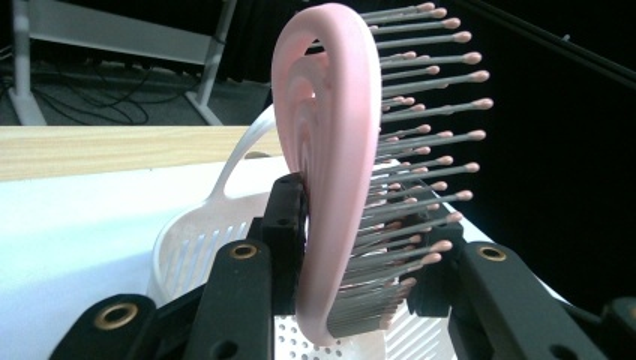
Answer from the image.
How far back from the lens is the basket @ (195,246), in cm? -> Close to 15.0cm.
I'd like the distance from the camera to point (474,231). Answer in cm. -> 47.8cm, roughly.
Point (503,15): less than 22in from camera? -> no
